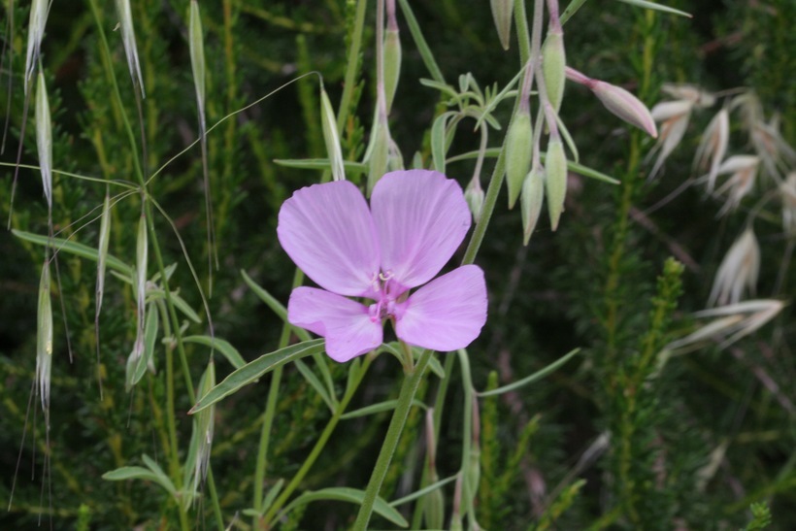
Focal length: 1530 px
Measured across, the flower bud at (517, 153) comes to 0.4 cm.
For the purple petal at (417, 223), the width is 1.8 cm.
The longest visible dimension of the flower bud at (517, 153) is 1.8 cm.
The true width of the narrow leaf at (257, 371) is 0.3 cm.
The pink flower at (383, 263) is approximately 4.1 cm in width.
